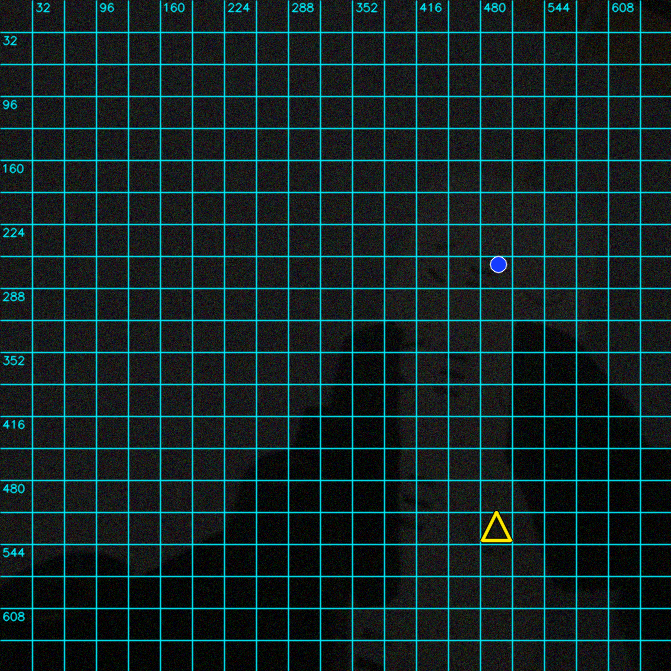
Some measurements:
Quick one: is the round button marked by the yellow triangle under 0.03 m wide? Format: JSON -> {"result": true}
